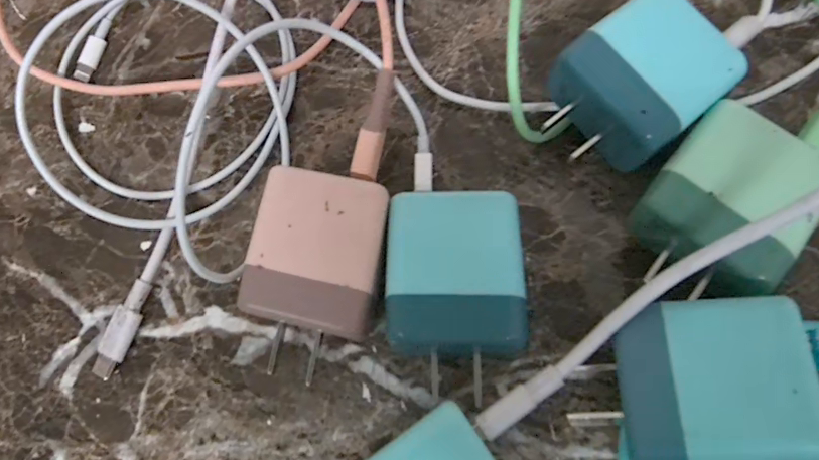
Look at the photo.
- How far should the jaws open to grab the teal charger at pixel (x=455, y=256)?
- The width across the teal charger at pixel (x=455, y=256) works out to 4 centimetres.
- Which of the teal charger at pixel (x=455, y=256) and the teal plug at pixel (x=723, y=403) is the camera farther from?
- Between the teal charger at pixel (x=455, y=256) and the teal plug at pixel (x=723, y=403), the object deeper in the scene is the teal charger.
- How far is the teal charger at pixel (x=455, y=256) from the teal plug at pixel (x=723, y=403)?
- Going straight from the teal charger at pixel (x=455, y=256) to the teal plug at pixel (x=723, y=403) covers 8 centimetres.
